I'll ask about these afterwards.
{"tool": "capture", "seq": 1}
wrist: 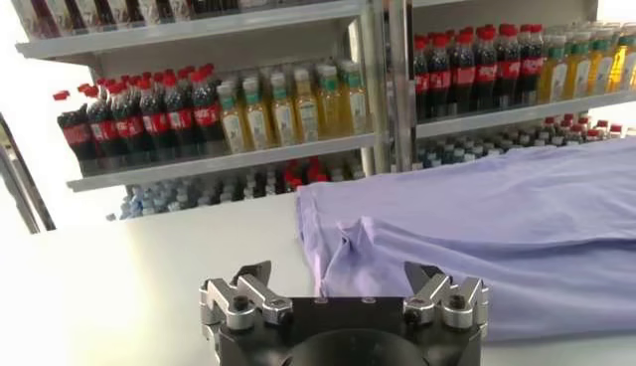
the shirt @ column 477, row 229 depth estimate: 31.1cm.
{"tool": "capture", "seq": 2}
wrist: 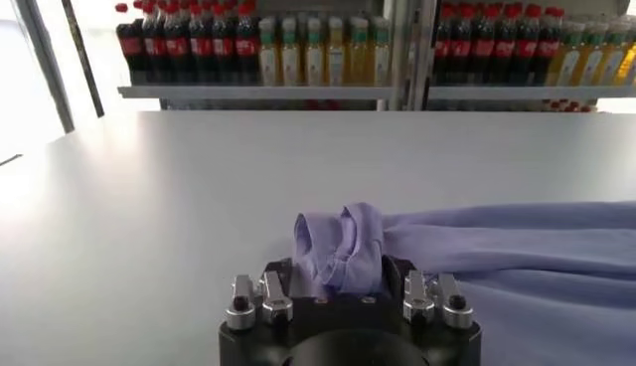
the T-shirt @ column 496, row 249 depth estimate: 24.6cm.
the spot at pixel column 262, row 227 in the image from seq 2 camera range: 28.9cm.
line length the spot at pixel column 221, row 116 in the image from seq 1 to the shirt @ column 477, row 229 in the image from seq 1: 78.2cm.
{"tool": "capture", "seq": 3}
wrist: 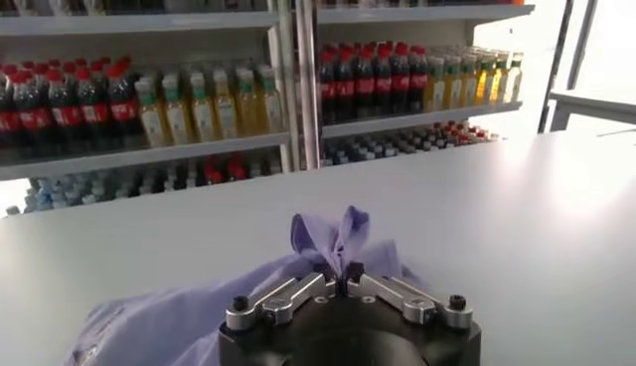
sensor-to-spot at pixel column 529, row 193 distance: 47.5cm.
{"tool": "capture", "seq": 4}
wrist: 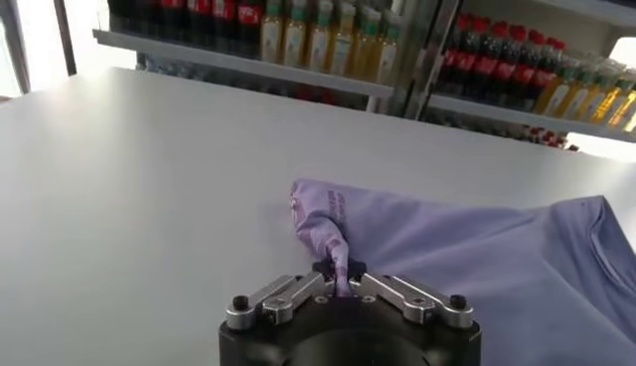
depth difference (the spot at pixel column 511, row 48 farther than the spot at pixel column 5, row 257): 83.1cm.
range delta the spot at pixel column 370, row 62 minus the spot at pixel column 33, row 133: 72.2cm.
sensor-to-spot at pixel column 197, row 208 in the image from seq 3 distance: 46.7cm.
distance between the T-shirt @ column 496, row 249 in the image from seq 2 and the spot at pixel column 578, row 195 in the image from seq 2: 17.2cm.
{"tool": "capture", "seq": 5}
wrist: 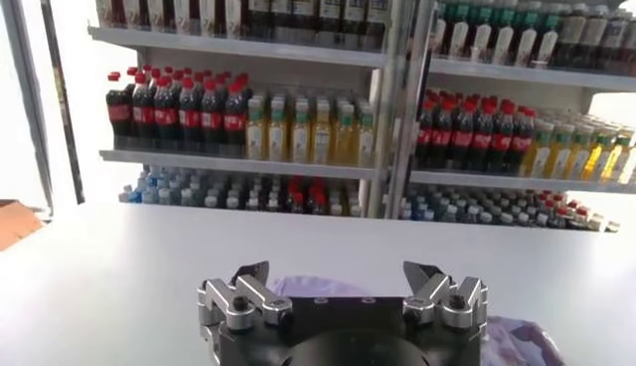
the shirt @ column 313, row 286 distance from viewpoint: 38.2cm.
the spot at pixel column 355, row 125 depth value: 108.4cm.
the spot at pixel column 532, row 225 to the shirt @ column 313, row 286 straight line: 113.1cm.
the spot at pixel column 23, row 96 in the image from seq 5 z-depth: 160.0cm.
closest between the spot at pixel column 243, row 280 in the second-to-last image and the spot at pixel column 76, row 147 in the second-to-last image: The spot at pixel column 243, row 280 in the second-to-last image.
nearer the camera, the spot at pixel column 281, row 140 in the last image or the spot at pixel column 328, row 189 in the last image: The spot at pixel column 281, row 140 in the last image.
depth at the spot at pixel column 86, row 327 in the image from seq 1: 25.6cm.
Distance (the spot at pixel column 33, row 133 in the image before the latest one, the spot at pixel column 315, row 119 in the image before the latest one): 31.4cm.
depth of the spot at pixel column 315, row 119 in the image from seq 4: 46.9cm.
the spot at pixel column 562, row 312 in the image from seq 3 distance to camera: 27.6cm.
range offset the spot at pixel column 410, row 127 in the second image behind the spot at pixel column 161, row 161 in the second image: 10.8cm.
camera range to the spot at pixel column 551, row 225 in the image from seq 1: 30.1cm.
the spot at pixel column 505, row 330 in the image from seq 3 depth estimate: 26.2cm.
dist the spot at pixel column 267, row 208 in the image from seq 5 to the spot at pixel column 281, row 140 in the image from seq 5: 24.1cm.
